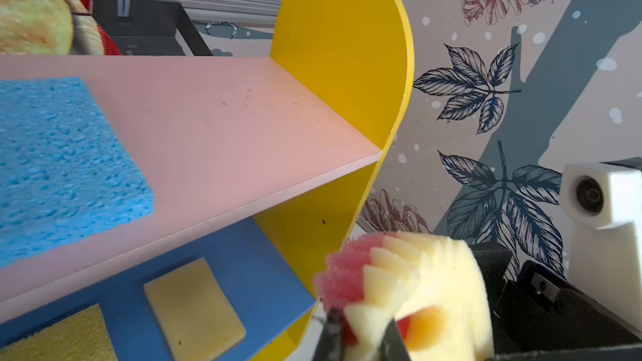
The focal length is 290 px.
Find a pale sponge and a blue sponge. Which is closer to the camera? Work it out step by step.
Pale sponge: at (199, 320), depth ≈ 34.3 cm
Blue sponge: at (45, 181), depth ≈ 13.5 cm
Depths: 13.5 < 34.3
Closer to the camera: blue sponge
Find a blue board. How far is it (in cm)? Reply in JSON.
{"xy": [265, 292], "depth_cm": 41.6}
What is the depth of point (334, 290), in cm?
9.5
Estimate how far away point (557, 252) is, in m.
0.571
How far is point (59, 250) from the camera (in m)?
0.130
